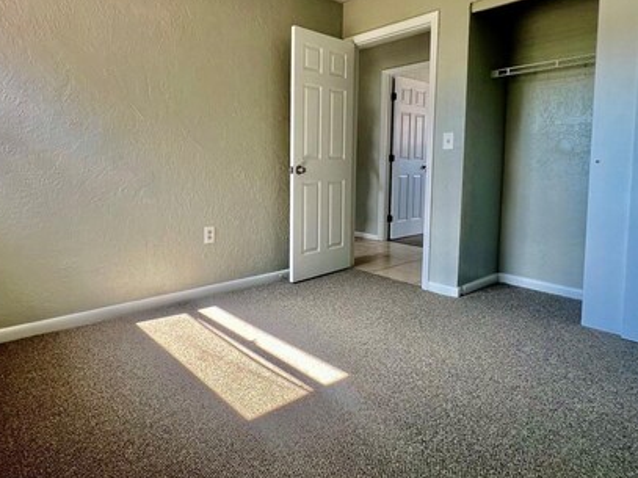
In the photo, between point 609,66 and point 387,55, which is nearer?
point 609,66

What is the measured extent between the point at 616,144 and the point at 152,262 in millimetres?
2844

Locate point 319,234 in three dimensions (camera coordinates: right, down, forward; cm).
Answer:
(-3, -6, 346)

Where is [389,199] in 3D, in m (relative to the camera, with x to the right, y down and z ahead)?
(0.81, -0.52, 5.21)

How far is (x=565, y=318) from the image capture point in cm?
288

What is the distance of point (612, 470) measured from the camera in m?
1.55

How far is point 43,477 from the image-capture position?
48.6 inches

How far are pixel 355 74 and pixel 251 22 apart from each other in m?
1.07

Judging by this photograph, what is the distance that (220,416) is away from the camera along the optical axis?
5.31ft

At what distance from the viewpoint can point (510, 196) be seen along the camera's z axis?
3.50m

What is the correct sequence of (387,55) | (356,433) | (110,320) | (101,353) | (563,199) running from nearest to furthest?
(356,433), (101,353), (110,320), (563,199), (387,55)

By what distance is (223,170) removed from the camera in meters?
2.88

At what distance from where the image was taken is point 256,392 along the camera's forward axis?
1796 mm

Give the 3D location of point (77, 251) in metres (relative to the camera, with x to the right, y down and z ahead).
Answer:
(-1.43, 0.07, 2.23)

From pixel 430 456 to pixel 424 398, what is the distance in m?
0.35

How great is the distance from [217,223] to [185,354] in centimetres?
110

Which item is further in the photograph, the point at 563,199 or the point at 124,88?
the point at 563,199

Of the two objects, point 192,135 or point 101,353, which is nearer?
point 101,353

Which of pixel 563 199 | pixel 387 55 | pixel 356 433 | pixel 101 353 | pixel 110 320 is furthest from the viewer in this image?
pixel 387 55

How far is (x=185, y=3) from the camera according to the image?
2.45m

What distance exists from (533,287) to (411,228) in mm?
2242

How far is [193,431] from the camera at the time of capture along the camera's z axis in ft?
4.97

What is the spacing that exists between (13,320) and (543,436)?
2.47 m
